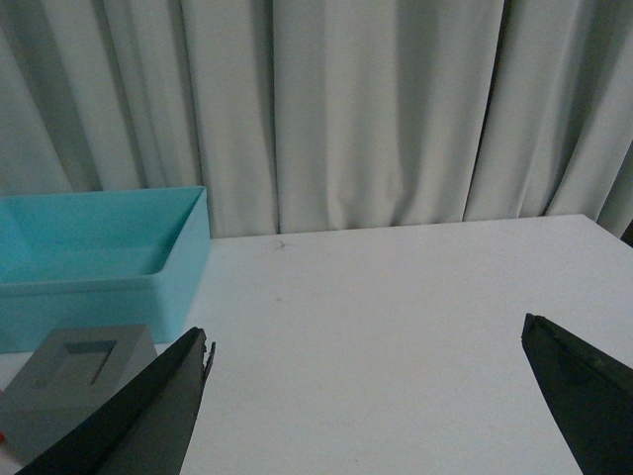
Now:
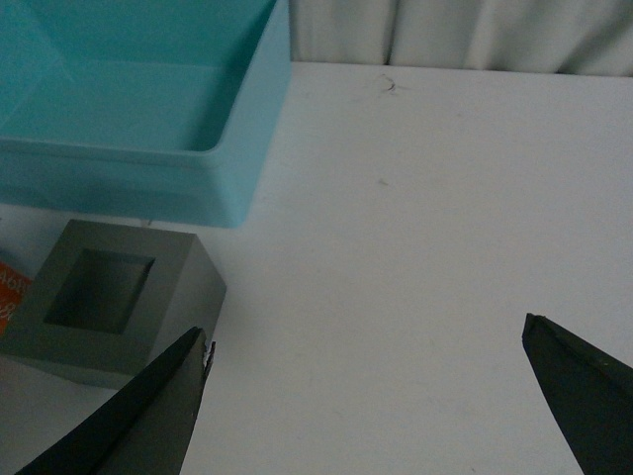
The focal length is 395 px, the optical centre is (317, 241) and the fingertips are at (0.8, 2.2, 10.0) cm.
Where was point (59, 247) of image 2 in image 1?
[44, 345]
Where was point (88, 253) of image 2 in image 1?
[64, 348]
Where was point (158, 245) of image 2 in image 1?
[119, 333]
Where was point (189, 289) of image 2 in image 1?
[140, 360]
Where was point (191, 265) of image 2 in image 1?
[142, 343]
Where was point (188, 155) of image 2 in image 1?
[139, 278]
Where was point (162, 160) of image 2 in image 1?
[119, 285]
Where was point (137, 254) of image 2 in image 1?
[103, 339]
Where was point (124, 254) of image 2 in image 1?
[92, 342]
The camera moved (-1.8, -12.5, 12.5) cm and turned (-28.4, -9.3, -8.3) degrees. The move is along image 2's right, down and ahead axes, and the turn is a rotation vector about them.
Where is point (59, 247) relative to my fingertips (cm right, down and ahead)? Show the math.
Same point in image 1: (44, 345)
Lens distortion: small
With the camera's turn undone = (44, 345) rotated by (28.4, 9.3, 8.3) degrees = (129, 111)
Shift in y = 111 − 247 = -136 px
Pixels from centre = 111 − 241 = -130 px
Depth = (focal length × move down − pixels from centre × move ahead) ÷ shift = (395 × (-12.5) − (-130) × 12.5) ÷ (-136) = (-4937.5 − (-1625)) ÷ (-136) = -3312.5 ÷ (-136) = 24.4 cm
Right of the camera ≈ -16.1 cm
Down from the camera ≈ 0.4 cm
Offset = (right, down, depth) − fingertips = (-16.1, 0.4, 24.4) − (0.8, 2.2, 10.0) = (-16.9, -1.8, 14.4) cm
Would the fingertips close on that exact spot? no
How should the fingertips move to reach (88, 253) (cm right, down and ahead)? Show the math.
Same point in image 1: (64, 348)
Lens distortion: small
With the camera's turn undone = (64, 348) rotated by (28.4, 9.3, 8.3) degrees = (147, 117)
Shift in y = 117 − 253 = -136 px
Pixels from centre = 117 − 241 = -124 px
Depth = (focal length × move down − pixels from centre × move ahead) ÷ shift = (395 × (-12.5) − (-124) × 12.5) ÷ (-136) = (-4937.5 − (-1550)) ÷ (-136) = -3387.5 ÷ (-136) = 24.9 cm
Right of the camera ≈ -14.6 cm
Down from the camera ≈ 0.8 cm
Offset = (right, down, depth) − fingertips = (-14.6, 0.8, 24.9) − (0.8, 2.2, 10.0) = (-15.4, -1.4, 14.9) cm
Would the fingertips close on that exact spot? no
